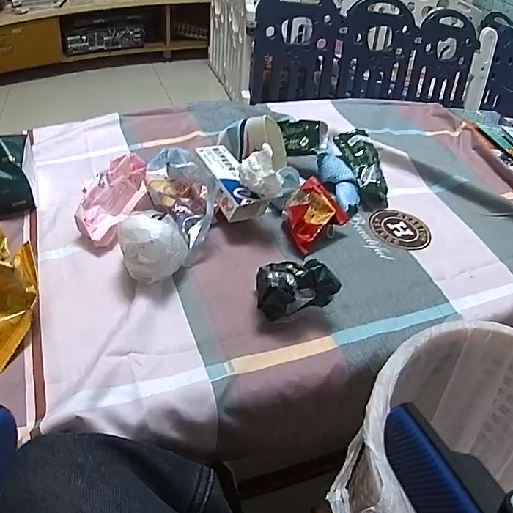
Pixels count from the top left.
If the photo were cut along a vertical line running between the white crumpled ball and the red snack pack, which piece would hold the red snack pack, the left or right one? right
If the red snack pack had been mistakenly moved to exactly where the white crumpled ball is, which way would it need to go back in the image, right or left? right
